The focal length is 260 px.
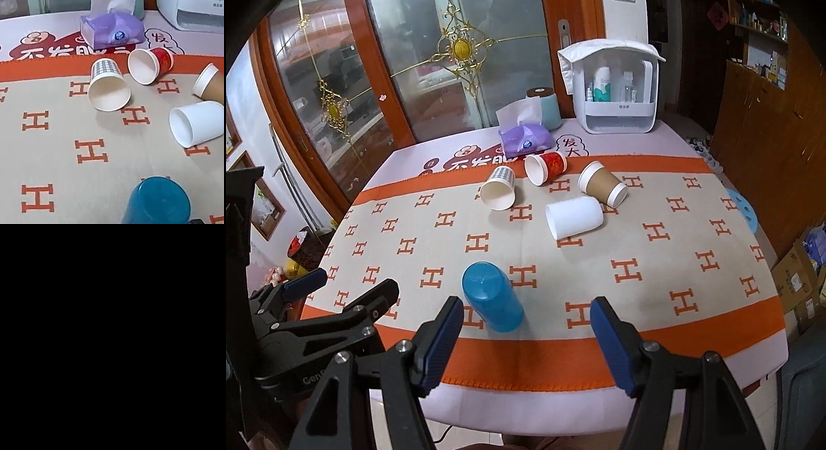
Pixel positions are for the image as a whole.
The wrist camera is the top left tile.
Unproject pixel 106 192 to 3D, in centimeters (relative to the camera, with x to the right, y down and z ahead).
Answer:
(-0.7, 11.2, 34.6)

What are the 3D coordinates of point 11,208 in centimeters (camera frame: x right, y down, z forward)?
(-13.8, 13.3, 31.5)

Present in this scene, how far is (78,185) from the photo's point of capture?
35.0cm

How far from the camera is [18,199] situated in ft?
1.071

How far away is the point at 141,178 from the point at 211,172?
0.383ft

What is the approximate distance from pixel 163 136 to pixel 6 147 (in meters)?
0.261

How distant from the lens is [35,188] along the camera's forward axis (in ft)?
1.117

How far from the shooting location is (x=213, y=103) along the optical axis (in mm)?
413

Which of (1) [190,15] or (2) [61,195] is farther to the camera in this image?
(1) [190,15]

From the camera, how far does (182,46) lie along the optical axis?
65.0cm

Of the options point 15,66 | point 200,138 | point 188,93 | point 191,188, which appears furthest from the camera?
point 15,66

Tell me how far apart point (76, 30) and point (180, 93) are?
1.137 ft

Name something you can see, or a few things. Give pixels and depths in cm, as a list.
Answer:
- cloth (3, 135): 40.6 cm
- blue cup (154, 217): 22.3 cm
- tissue pack (111, 30): 59.1 cm

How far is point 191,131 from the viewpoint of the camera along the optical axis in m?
0.395

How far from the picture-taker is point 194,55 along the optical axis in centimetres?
62.5

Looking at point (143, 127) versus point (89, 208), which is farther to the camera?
point (143, 127)

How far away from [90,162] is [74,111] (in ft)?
0.369

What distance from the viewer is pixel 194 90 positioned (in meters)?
0.481
